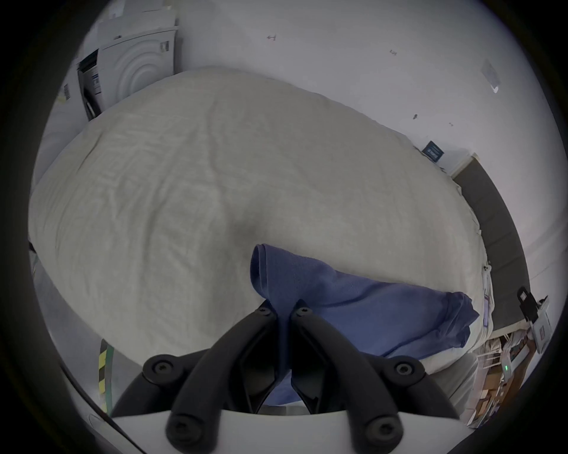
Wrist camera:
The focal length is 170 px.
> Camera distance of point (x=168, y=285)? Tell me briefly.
The z-distance from the camera to point (x=168, y=285) is 0.171 m.
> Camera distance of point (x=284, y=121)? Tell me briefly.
The z-distance from the camera to point (x=284, y=121) is 0.408 m.
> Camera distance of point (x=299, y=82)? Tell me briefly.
The z-distance from the camera to point (x=299, y=82) is 0.738 m.
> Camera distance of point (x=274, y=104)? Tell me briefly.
The z-distance from the camera to point (x=274, y=104) is 0.461 m.
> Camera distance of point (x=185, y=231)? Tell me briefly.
The z-distance from the camera to point (x=185, y=231) is 0.210 m.
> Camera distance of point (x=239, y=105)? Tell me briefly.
The z-distance from the camera to point (x=239, y=105) is 0.405 m.
